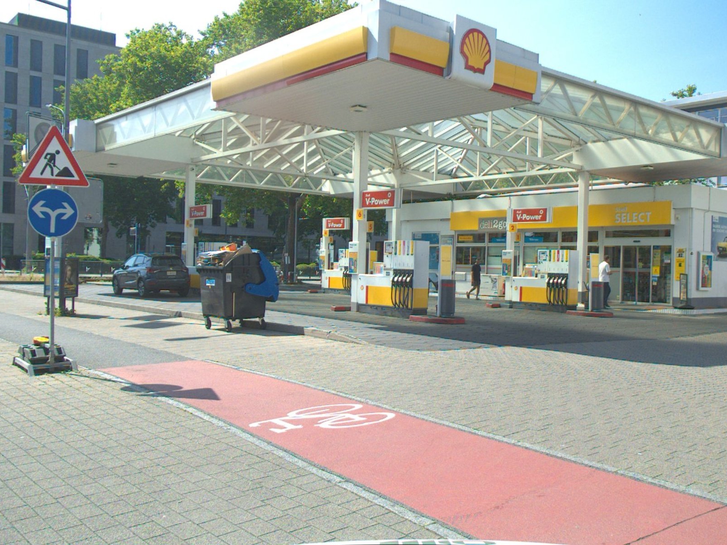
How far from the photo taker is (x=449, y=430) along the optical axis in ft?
21.5

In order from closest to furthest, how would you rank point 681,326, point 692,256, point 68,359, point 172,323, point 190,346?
point 68,359 < point 190,346 < point 172,323 < point 681,326 < point 692,256

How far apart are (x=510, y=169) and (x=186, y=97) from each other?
18.7 m

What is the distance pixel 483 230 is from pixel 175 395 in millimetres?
25973

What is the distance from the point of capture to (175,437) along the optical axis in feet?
20.5

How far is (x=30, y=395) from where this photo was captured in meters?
8.87

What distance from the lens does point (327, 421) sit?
684cm

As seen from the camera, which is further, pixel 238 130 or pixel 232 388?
pixel 238 130

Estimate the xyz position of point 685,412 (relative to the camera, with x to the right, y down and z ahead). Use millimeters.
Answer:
(3094, 1286, 6926)

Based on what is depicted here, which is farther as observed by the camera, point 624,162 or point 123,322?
point 624,162

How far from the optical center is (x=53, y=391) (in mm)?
8763

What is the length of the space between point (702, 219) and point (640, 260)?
5742 mm

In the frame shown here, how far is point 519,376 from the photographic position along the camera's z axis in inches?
353

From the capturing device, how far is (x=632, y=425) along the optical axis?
254 inches

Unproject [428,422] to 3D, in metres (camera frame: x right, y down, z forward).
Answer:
(0.60, 1.31, 6.71)

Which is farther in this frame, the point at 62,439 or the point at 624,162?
the point at 624,162

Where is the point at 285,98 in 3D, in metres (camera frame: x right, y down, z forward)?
(-1.80, -3.85, 17.10)

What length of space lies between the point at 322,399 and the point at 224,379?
185 centimetres

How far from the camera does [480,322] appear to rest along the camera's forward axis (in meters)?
18.4

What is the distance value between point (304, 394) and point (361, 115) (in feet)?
38.9

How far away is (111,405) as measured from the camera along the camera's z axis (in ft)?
25.0

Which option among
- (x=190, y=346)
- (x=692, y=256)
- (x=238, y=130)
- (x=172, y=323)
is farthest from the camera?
(x=238, y=130)

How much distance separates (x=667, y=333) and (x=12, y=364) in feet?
46.1
